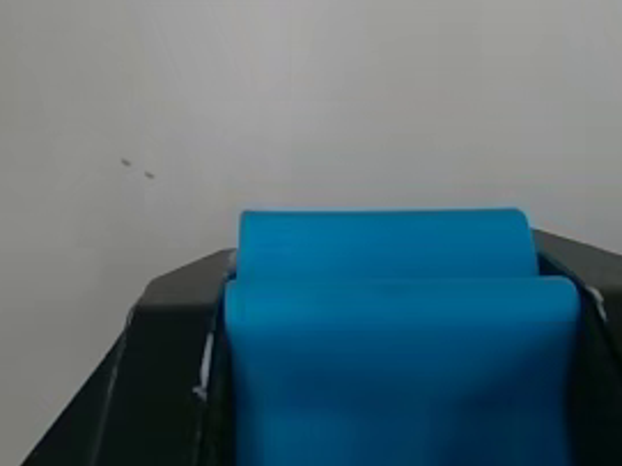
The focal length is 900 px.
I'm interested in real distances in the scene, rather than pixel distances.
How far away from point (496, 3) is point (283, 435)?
0.257 ft

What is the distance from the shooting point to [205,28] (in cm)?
13.4

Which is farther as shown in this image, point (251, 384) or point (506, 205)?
point (506, 205)

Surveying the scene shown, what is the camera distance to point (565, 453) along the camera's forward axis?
0.08 metres

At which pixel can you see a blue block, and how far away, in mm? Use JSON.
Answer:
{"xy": [407, 379], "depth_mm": 76}

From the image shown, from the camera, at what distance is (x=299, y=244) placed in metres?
0.08

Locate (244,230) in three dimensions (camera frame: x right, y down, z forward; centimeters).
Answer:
(-0.6, 0.0, 8.5)

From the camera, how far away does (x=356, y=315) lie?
2.95 inches

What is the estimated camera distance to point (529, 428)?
0.251 ft

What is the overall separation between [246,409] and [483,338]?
0.02m

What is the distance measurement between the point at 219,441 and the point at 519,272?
32 millimetres

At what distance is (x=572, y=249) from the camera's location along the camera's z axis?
0.09 m

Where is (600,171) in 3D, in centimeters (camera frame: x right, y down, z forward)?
(3.7, -0.8, 11.7)

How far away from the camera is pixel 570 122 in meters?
0.12

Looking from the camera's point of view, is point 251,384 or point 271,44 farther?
point 271,44

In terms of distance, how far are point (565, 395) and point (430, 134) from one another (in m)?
0.05

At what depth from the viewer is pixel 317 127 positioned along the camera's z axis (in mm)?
125

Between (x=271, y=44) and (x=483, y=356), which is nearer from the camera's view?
(x=483, y=356)
